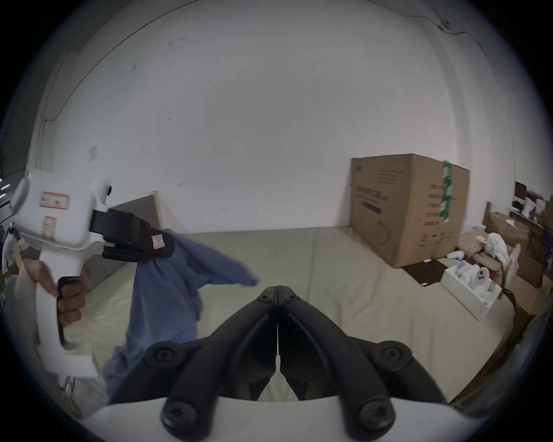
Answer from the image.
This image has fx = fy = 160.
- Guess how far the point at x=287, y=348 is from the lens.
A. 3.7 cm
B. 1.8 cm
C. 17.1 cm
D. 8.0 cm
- D
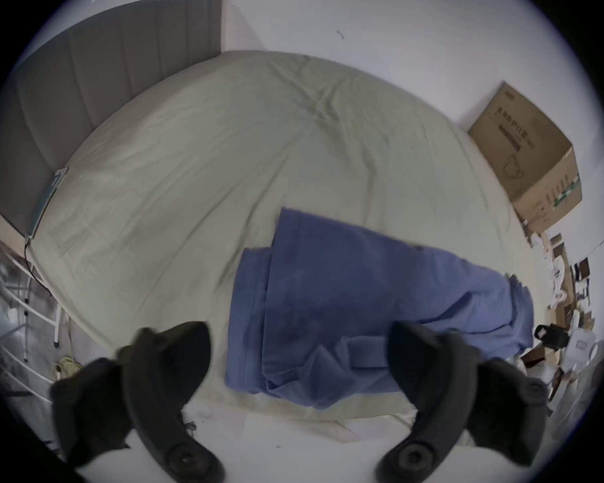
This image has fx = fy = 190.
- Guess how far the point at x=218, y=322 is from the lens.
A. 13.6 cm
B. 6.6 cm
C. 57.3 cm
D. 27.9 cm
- A
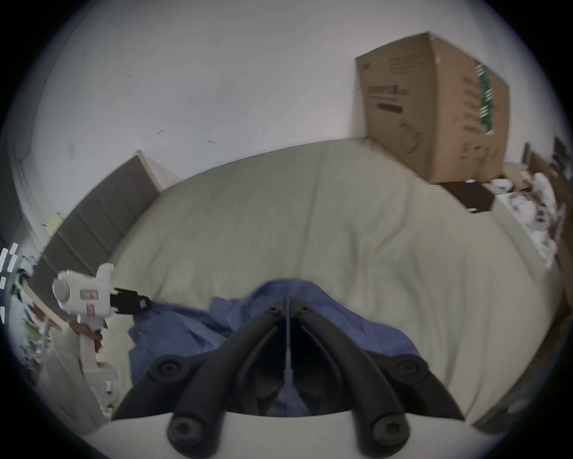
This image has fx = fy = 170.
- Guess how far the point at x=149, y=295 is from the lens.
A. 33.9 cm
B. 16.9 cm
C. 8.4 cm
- A
